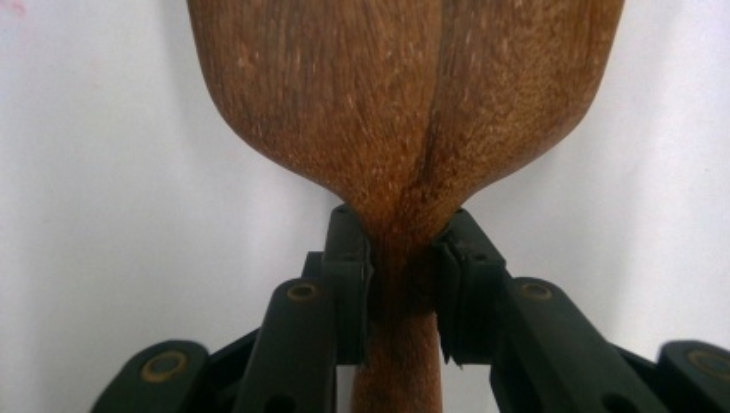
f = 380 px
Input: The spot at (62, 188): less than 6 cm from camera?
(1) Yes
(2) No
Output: (2)
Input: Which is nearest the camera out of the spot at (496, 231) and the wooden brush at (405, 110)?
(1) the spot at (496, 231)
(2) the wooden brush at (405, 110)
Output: (2)
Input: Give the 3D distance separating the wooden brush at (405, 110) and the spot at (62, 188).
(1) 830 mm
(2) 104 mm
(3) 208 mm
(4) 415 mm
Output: (2)
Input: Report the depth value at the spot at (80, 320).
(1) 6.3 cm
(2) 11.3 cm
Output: (2)
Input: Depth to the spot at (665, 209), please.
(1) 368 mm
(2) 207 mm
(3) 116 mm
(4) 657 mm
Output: (3)
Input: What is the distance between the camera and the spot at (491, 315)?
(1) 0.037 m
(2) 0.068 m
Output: (2)
